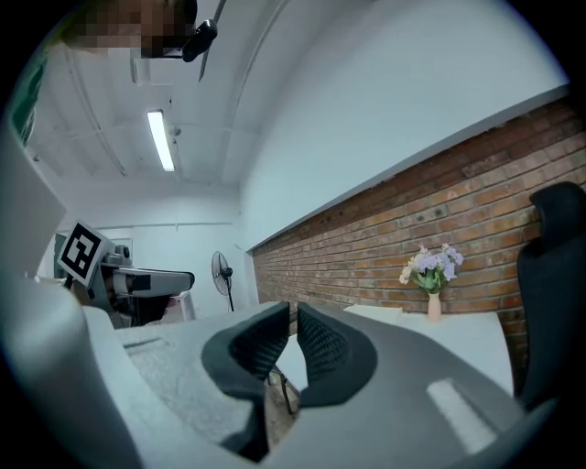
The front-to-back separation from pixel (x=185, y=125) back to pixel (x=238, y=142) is 0.6 meters.
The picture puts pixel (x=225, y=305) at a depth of 2.6 meters.
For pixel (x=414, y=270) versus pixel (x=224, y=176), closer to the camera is pixel (x=414, y=270).
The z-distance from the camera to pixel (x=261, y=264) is 2.5 meters.
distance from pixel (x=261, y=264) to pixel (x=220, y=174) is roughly 2.3 meters
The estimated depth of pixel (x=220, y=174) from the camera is 2.9 meters.
